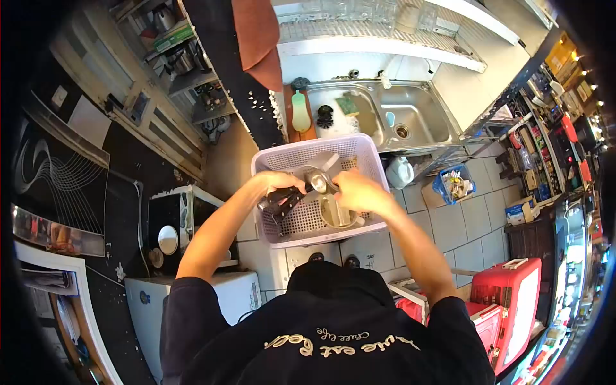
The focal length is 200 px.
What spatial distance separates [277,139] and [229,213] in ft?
1.27

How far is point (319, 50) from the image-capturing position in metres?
0.44

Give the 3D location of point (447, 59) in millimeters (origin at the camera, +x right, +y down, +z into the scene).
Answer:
(458, -463, 438)

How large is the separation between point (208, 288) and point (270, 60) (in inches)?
16.98

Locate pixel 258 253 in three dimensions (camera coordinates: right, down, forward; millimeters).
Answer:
(-436, 464, 1463)

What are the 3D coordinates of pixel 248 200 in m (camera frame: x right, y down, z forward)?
(-0.138, 0.013, 0.406)

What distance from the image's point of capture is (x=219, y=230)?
332 mm

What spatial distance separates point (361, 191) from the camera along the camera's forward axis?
0.33m

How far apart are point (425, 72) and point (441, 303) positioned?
44.69 inches

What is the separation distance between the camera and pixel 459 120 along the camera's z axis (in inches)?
36.34

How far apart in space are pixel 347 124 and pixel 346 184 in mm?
585

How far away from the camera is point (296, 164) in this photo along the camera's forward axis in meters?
0.62

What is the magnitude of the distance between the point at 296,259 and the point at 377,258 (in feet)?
2.13

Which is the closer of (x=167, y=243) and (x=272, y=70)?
(x=272, y=70)

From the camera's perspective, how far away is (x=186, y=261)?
0.28 metres

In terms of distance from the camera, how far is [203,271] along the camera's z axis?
28.2cm

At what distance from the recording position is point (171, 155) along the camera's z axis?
1.35 metres

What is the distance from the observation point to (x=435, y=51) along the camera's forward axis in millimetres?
421

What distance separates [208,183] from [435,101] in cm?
218.1
